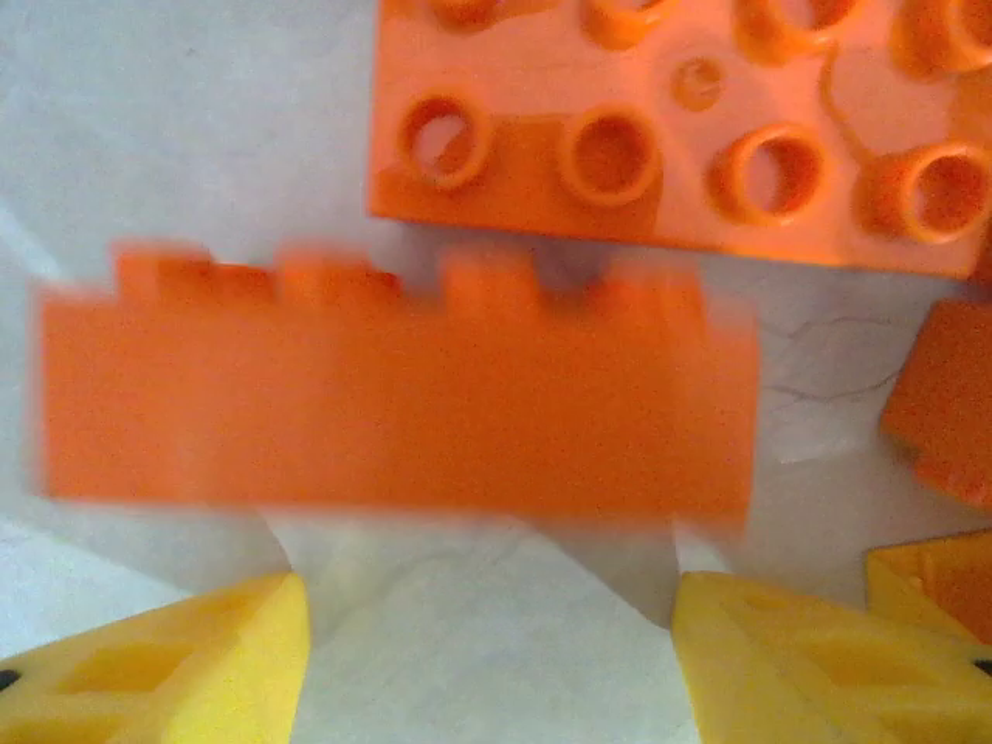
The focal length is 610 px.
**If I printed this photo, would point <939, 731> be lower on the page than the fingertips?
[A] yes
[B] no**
A

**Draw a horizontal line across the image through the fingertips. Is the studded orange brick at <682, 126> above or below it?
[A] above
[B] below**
A

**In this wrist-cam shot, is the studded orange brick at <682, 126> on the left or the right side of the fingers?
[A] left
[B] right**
B

